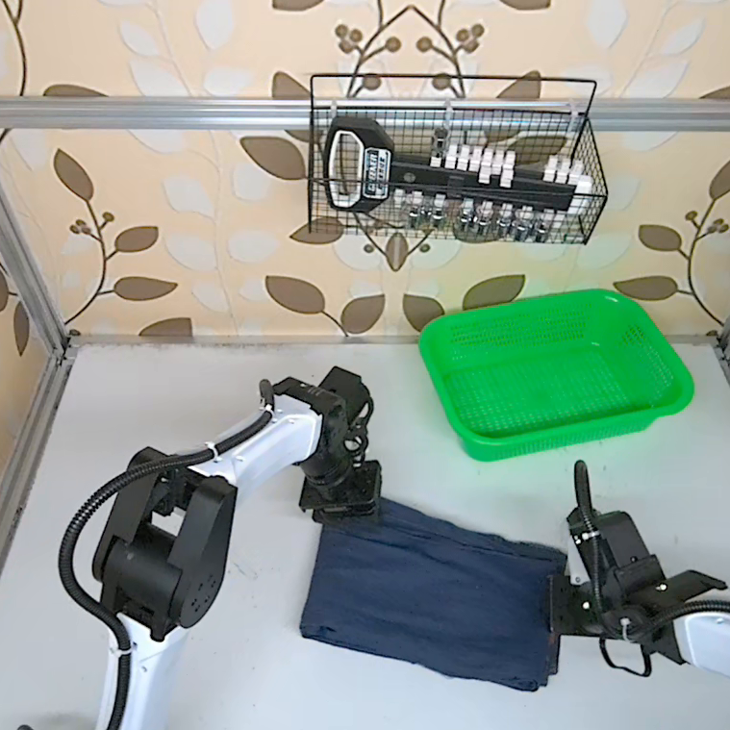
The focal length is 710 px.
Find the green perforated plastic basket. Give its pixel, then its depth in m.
(518, 376), 1.174 m
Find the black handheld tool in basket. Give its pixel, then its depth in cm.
(362, 171), 86.7 cm
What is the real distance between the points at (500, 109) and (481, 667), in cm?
70.4
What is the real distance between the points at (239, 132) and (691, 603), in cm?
80.3
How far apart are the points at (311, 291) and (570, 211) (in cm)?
46.5
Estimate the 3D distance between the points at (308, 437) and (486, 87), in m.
0.529
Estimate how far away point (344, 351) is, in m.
1.225
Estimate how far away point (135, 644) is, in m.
0.588
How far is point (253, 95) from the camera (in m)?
0.928
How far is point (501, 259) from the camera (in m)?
1.145
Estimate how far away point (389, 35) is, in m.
0.873
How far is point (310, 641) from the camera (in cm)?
88.3
